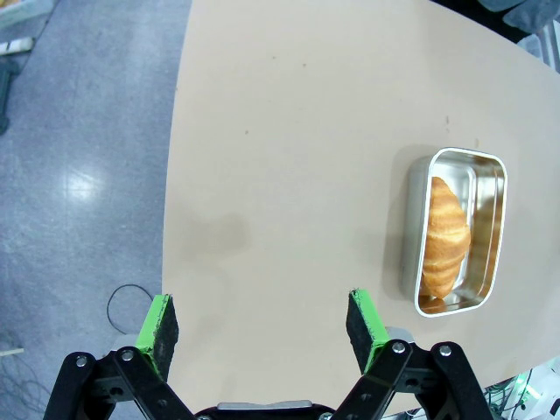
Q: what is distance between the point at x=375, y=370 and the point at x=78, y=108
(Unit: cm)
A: 138.0
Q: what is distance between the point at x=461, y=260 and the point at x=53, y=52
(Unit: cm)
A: 156.9
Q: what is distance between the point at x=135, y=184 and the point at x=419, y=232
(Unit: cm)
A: 109.9
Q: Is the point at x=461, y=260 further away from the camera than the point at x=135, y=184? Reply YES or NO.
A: NO
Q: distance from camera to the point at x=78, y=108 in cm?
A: 107.7
